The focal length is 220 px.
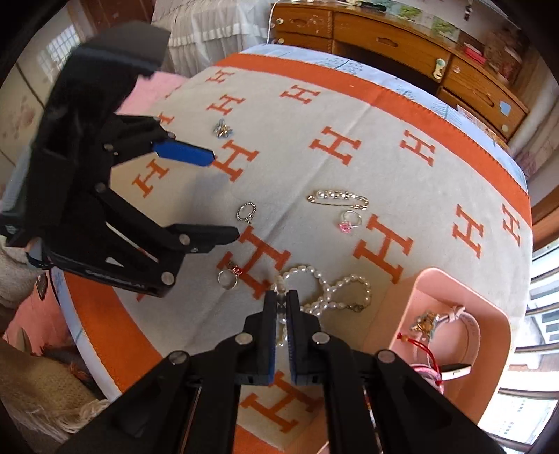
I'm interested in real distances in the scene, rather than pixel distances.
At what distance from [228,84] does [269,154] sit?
0.200 meters

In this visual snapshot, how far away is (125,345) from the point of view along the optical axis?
0.152 metres

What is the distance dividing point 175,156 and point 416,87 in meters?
0.420

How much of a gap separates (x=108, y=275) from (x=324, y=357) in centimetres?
10.7

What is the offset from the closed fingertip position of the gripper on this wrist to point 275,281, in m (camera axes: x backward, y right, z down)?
(-0.035, -0.005, -0.005)

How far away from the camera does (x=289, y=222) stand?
18.1 cm

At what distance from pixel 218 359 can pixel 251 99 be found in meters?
0.309

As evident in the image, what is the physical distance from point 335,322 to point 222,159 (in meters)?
0.194

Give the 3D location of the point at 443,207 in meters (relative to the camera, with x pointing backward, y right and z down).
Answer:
(-0.173, 0.170, -0.034)

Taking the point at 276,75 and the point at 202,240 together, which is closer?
the point at 202,240

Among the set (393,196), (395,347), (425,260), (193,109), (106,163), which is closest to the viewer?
(106,163)

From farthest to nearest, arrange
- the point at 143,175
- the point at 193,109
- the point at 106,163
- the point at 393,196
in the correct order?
the point at 193,109, the point at 143,175, the point at 393,196, the point at 106,163

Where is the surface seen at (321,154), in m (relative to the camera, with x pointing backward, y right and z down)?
(-0.205, 0.043, -0.088)

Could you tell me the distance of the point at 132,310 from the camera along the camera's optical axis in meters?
0.164

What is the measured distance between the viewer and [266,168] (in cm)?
20.4

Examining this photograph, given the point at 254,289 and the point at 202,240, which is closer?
the point at 202,240

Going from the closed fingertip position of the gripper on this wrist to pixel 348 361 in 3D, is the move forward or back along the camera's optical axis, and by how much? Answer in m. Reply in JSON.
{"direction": "back", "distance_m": 0.067}

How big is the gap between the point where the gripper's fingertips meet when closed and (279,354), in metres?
0.050

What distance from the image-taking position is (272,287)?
0.160 metres

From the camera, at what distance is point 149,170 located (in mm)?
225

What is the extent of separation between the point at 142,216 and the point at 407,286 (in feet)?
0.544

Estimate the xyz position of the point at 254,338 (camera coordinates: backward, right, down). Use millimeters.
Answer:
(-77, -10, 38)

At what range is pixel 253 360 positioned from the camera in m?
0.070

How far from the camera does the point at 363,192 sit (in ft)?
0.609

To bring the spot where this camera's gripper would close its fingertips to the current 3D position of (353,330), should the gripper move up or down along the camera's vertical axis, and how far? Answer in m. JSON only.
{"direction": "down", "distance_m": 0.032}

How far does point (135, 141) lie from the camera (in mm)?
119

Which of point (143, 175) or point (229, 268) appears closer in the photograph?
point (229, 268)
